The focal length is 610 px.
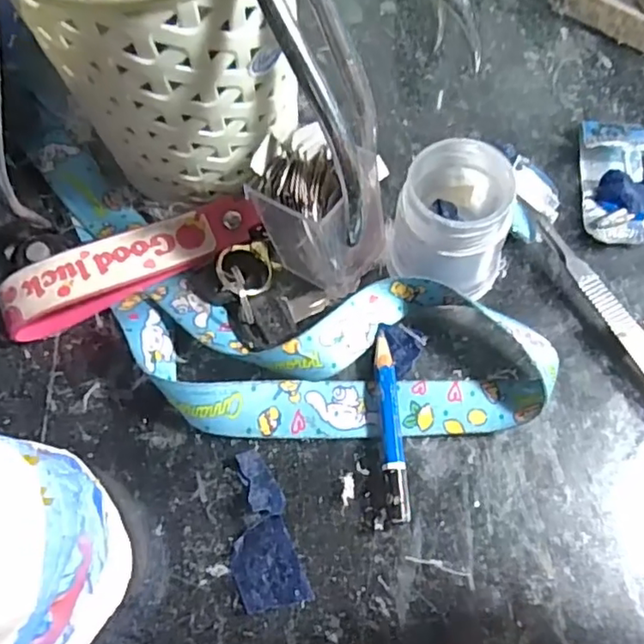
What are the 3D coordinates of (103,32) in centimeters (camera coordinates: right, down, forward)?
(-6.3, -8.3, 17.4)

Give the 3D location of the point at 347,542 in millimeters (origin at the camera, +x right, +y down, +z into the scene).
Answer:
(9, 74, 204)

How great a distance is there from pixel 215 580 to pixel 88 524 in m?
0.047

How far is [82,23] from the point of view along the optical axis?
172mm

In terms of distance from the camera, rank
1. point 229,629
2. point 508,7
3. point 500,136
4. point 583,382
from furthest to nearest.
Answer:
point 508,7
point 500,136
point 583,382
point 229,629

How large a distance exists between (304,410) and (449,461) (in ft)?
0.179

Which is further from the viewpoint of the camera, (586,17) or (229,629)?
(586,17)

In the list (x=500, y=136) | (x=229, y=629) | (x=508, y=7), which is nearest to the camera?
(x=229, y=629)

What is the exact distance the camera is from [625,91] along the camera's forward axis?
0.282m

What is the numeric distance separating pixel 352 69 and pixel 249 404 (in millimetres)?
118

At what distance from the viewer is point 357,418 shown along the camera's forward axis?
22.0 cm

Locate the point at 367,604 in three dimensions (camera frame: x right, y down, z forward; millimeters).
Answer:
(15, 91, 196)

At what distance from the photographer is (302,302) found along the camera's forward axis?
238 mm

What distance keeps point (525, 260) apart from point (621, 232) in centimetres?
4.1

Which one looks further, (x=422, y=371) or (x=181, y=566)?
(x=422, y=371)

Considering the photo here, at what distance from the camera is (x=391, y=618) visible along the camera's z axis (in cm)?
19.4

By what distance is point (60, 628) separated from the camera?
0.588ft

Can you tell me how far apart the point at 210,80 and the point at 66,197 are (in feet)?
0.343

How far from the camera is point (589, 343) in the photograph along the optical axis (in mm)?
230

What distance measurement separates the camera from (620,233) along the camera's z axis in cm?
24.7

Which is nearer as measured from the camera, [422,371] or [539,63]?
[422,371]

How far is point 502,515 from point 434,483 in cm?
2.5

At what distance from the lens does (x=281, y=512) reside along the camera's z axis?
207 mm
